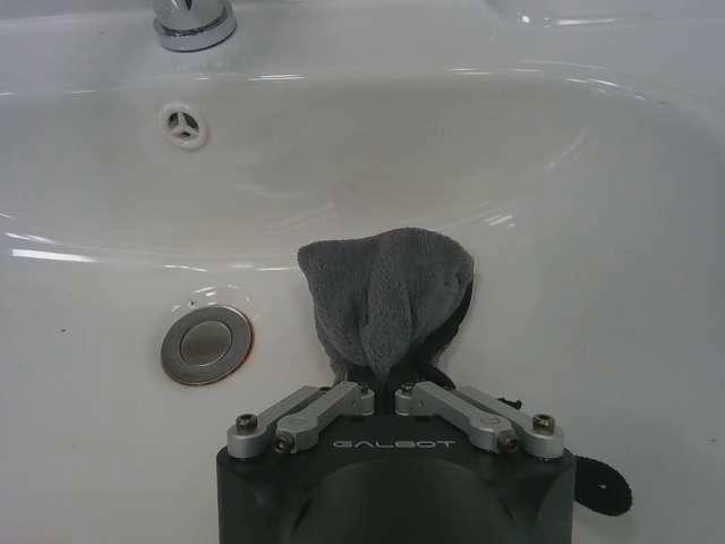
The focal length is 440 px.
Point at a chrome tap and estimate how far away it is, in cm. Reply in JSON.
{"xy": [192, 19], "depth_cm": 26.0}
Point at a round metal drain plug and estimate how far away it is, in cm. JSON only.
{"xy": [206, 343], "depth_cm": 28.6}
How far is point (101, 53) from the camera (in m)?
0.276
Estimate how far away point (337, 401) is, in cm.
14.0
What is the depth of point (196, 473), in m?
0.237
